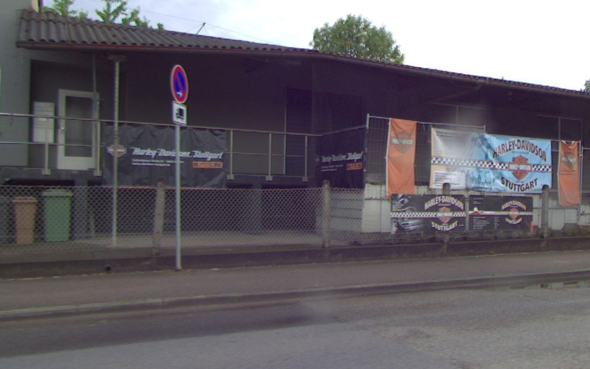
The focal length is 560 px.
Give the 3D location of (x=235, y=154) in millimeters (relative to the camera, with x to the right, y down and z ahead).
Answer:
(-1609, -780, 15559)

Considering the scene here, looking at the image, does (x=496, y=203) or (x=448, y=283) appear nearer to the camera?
(x=448, y=283)

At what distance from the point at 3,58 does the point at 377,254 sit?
9.53 meters

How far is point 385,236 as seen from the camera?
502 inches

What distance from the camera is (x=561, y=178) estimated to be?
15.0 meters

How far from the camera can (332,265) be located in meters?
9.91

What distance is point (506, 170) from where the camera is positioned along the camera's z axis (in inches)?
557

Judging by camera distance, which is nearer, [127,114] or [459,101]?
[127,114]

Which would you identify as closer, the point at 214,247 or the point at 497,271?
the point at 497,271

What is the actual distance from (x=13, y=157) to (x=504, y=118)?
50.5 ft

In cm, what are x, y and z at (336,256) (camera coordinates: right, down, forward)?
(82, 135, 1082)

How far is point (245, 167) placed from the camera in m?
15.7

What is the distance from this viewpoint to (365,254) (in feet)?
36.5

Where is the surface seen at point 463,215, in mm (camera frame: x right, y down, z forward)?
(4180, 737, 13611)

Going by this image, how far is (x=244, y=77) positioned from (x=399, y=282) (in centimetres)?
863

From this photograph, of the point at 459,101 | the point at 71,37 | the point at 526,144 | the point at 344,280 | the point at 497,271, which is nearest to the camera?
the point at 344,280

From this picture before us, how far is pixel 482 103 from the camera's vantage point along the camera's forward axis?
63.1 ft

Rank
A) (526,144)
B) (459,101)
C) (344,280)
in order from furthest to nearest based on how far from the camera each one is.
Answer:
(459,101), (526,144), (344,280)

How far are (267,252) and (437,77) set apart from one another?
784 centimetres

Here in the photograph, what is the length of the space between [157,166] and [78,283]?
5.35 meters

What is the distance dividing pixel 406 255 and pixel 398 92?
784cm

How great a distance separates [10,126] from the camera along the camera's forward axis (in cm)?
1344

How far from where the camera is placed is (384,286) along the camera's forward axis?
8.84 m
